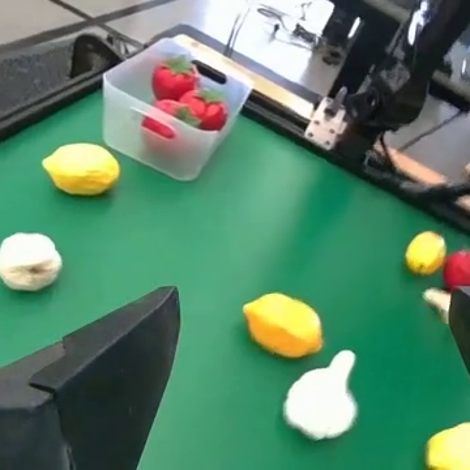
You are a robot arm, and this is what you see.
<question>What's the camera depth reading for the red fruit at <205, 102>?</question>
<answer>Roughly 54.7cm</answer>
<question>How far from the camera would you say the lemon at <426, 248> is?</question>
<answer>Roughly 57.1cm</answer>
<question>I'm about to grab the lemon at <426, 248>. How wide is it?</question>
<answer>Roughly 6.3cm</answer>
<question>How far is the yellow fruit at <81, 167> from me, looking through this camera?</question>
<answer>Roughly 41.4cm</answer>
